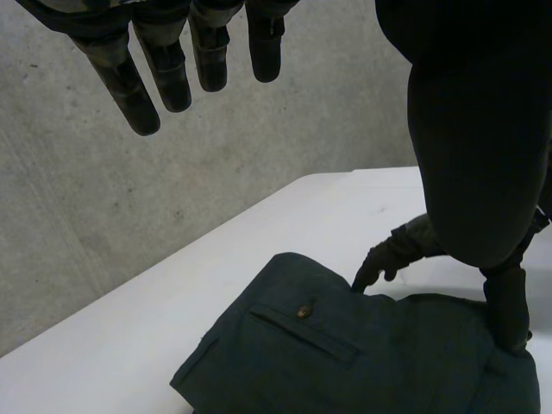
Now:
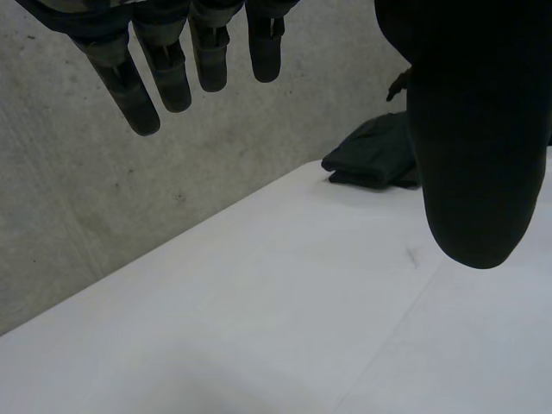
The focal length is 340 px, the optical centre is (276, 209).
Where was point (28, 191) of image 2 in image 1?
[30, 213]
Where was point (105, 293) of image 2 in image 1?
[106, 311]
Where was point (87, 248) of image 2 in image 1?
[88, 267]
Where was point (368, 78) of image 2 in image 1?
[361, 92]
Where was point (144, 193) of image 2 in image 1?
[143, 211]
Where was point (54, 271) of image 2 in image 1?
[56, 290]
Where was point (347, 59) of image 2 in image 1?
[339, 75]
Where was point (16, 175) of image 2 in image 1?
[19, 198]
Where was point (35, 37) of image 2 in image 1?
[38, 65]
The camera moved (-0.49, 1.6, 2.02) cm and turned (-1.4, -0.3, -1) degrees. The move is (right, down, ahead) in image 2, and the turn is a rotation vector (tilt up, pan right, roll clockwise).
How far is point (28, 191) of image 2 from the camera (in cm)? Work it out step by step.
Same point in image 1: (30, 213)
Lens distortion: small
With the camera's turn undone = (30, 213) rotated by (1.4, 0.3, 1) degrees = (33, 200)
Shift in y = 200 - 191 = 9 px, too small to triangulate
Depth ≈ 56.1 cm
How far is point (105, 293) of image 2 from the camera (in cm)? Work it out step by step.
Same point in image 1: (106, 311)
Lens distortion: small
With the camera's turn undone = (106, 311) rotated by (1.4, 0.3, 1) degrees = (108, 299)
Shift in y = 299 - 293 = 6 px, too small to triangulate
Depth ≈ 58.0 cm
